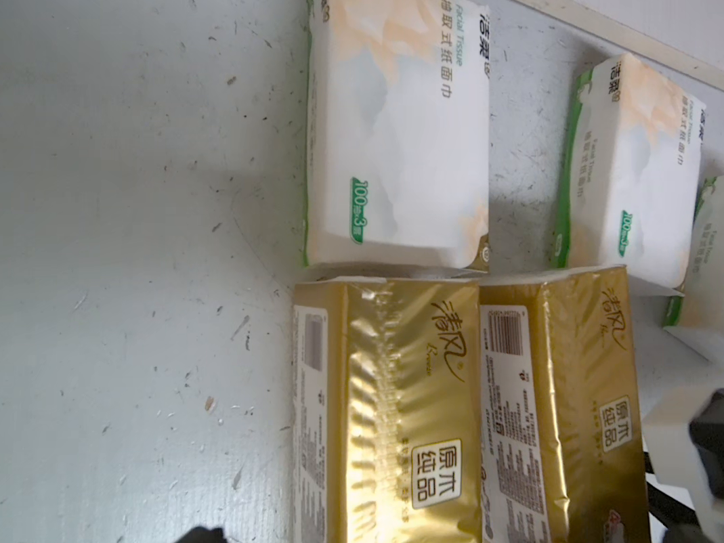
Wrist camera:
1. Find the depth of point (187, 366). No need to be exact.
0.24 metres
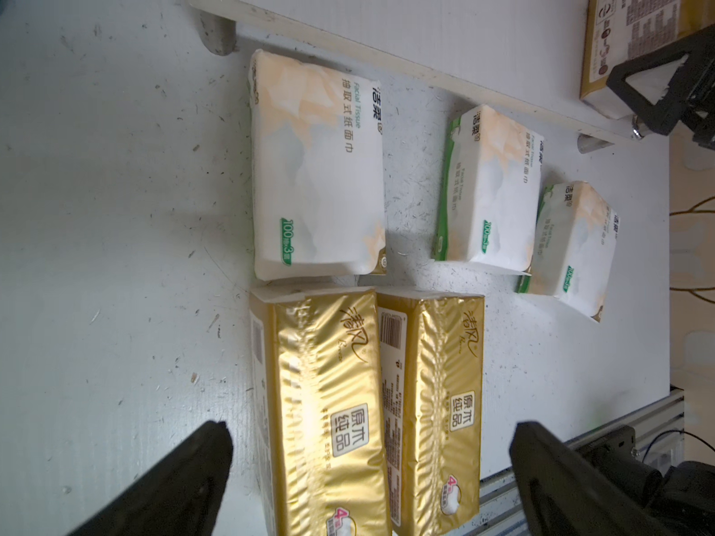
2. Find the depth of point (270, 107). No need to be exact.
0.18 metres
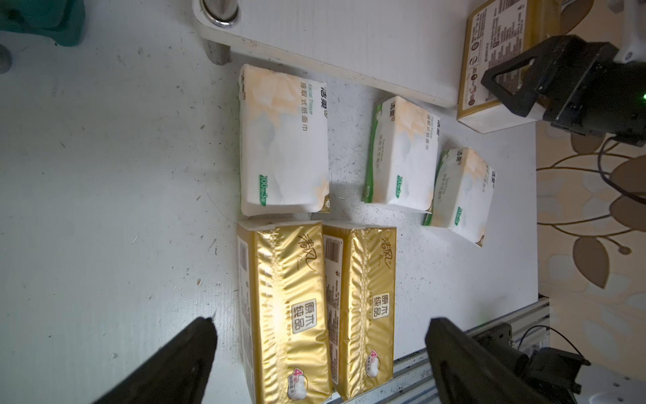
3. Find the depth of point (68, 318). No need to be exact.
0.19 metres
